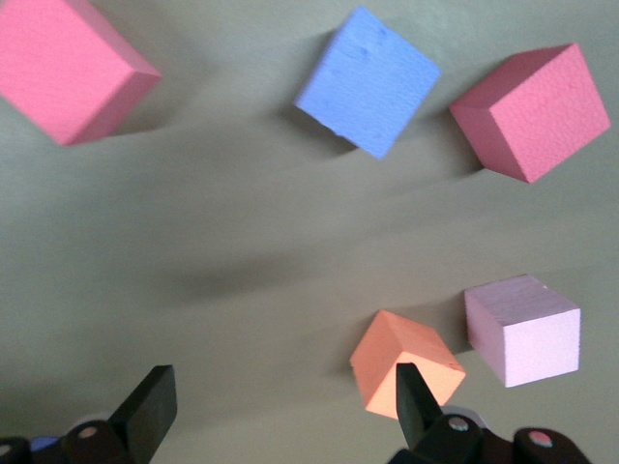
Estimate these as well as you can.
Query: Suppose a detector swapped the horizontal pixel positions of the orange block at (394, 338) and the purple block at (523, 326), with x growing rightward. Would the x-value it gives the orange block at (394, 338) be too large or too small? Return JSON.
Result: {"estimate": "too large"}
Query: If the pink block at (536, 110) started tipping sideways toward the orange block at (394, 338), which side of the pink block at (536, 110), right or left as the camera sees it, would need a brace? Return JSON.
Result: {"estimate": "left"}
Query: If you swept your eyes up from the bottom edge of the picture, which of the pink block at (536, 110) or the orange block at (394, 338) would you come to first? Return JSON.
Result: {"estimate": "the orange block"}
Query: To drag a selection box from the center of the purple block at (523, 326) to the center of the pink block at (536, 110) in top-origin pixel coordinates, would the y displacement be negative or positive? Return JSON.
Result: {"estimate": "negative"}
